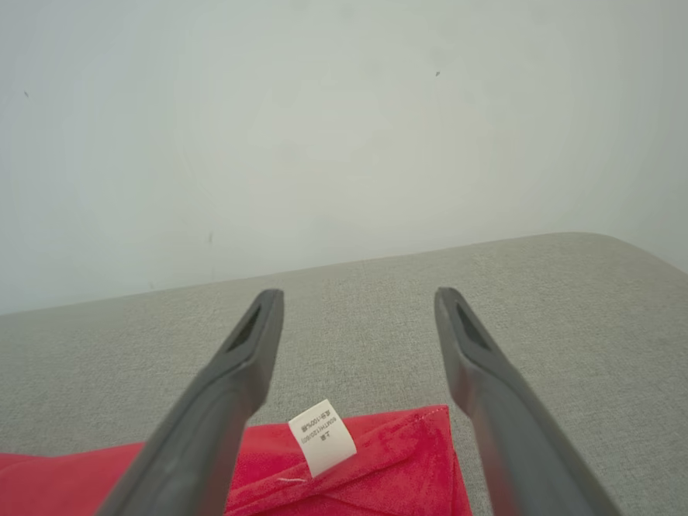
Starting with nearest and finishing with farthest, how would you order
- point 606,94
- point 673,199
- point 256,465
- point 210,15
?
point 256,465 < point 210,15 < point 606,94 < point 673,199

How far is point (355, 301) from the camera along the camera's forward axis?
1.190 feet

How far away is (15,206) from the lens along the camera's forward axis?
0.581 metres

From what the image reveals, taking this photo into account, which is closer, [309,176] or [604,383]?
[604,383]

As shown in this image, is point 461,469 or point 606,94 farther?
point 606,94

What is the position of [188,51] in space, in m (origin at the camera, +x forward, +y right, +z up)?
(0.506, -0.202, 0.270)

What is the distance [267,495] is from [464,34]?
0.570 m

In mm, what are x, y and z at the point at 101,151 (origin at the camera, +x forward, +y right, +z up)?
(554, -341, 150)

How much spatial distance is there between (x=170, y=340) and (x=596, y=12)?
0.679 meters

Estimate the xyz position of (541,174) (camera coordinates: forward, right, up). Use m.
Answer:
(0.594, 0.319, 0.136)

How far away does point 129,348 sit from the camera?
34.5cm

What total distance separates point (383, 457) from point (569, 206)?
591 millimetres

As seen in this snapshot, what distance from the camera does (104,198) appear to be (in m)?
0.582

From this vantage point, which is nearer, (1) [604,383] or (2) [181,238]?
(1) [604,383]

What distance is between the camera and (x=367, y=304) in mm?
354

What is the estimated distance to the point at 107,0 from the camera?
47.7 cm

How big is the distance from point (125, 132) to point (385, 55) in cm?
37.7

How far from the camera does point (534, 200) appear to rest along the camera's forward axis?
2.006 ft

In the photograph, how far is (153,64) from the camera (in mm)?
510

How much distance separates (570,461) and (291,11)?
0.568 m

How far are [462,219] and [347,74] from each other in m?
0.287

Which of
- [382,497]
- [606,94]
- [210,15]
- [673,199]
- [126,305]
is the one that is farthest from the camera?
[673,199]

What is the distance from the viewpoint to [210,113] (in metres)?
0.539
